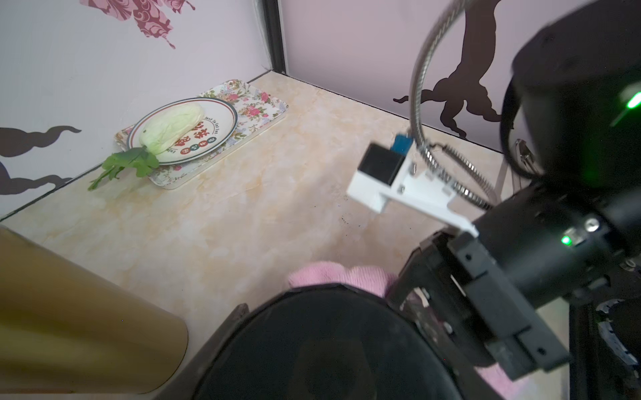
Measured from the camera, the thermos at (87,330) is 0.140 metres away.
Measured from the camera, pixel (213,133) is 0.453 metres away.
Measured from the camera, pixel (81,337) is 0.137 metres away.
